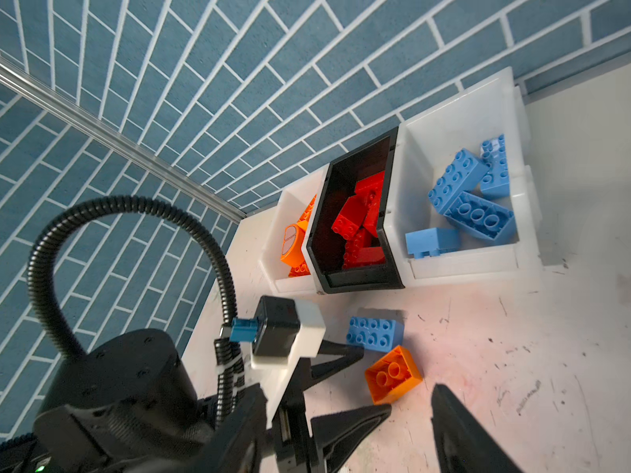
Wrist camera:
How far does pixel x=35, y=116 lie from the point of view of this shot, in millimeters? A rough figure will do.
Maybe 640 mm.

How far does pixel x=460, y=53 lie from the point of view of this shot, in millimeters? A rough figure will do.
Maybe 319 mm.

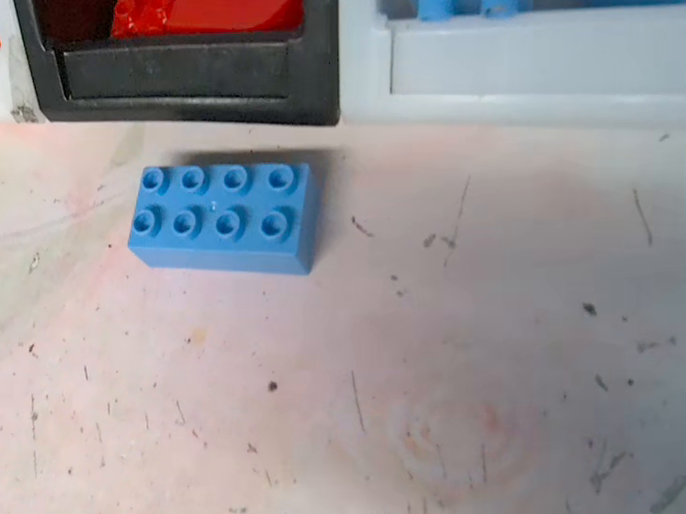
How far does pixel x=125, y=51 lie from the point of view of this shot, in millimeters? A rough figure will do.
Maybe 222 mm.

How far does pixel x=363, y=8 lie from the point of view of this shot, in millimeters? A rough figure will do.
Maybe 198 mm.

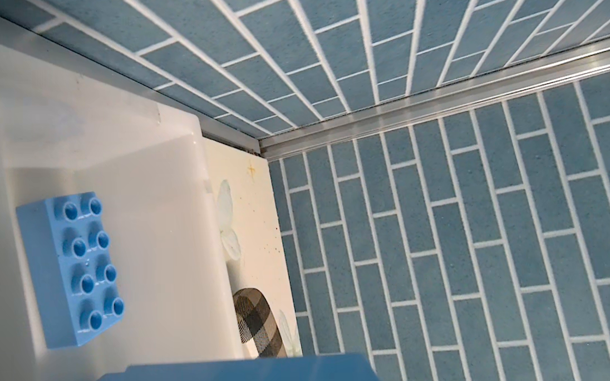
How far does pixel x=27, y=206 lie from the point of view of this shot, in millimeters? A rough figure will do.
Maybe 151 mm.

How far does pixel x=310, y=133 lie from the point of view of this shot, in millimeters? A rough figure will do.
Maybe 592 mm.

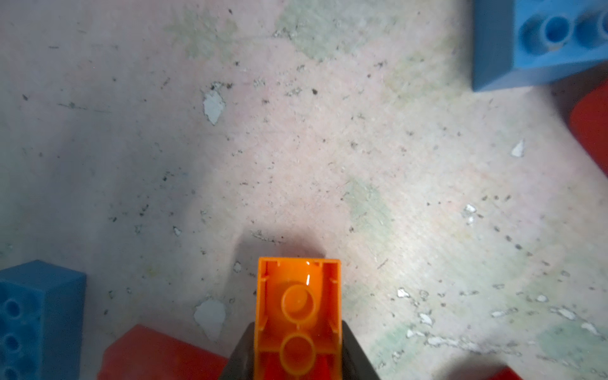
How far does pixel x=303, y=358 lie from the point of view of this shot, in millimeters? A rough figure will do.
Maybe 75 mm.

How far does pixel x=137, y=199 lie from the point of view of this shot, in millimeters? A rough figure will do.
Maybe 107 mm.

